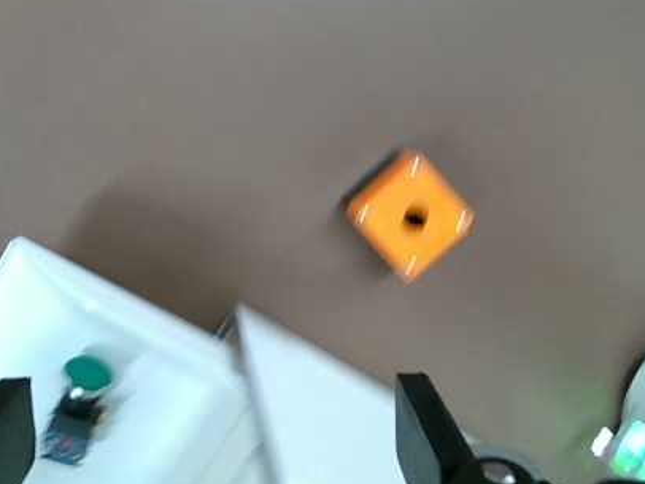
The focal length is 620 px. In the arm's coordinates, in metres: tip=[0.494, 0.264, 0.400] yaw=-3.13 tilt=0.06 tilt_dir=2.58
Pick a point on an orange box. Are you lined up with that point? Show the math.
Orange box: at (407, 211)
Going straight down, the gripper lands at: (215, 162)
Gap right in the picture ≈ 0.164 m
Gap up in the picture ≈ -0.038 m
Picture right, in the arm's axes = (cos(yaw), sin(yaw)) = (cos(-3.13), sin(-3.13)) = (-1.000, -0.012)
Picture up, in the arm's axes = (-sin(yaw), cos(yaw)) = (0.012, -1.000)
Move = gap right * picture right + gap up * picture up = 0.164 * (-1.000, -0.012) + (-0.038) * (0.012, -1.000) = (-0.164, 0.036) m
New position = tip + move = (0.494, 0.264) + (-0.164, 0.036) = (0.330, 0.300) m
Distance to move = sqrt((-0.164)^2 + 0.036^2) = 0.168 m
Lined up (within 0.02 m)? 0.168 >= 0.02, so no
